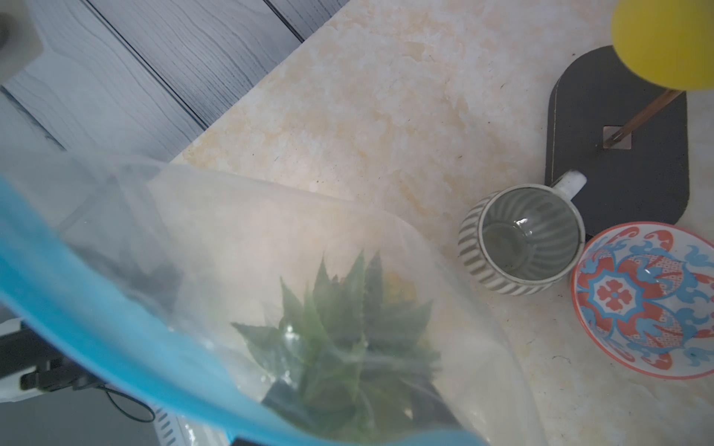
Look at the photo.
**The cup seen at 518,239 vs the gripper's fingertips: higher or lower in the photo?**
higher

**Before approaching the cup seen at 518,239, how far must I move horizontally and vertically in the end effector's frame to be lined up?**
17.7 centimetres right and 3.4 centimetres down

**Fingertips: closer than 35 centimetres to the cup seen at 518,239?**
yes

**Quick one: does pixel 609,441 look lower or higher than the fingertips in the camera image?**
lower

